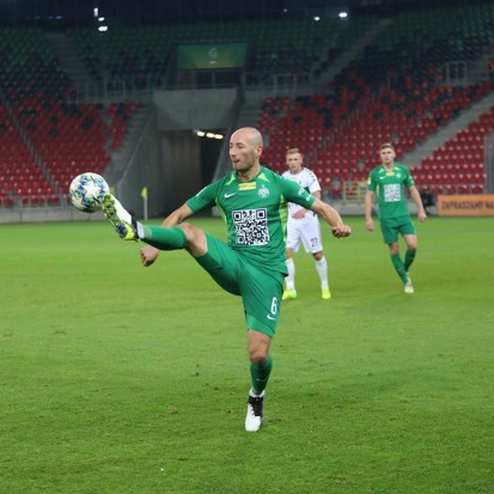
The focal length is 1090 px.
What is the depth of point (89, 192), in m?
7.055
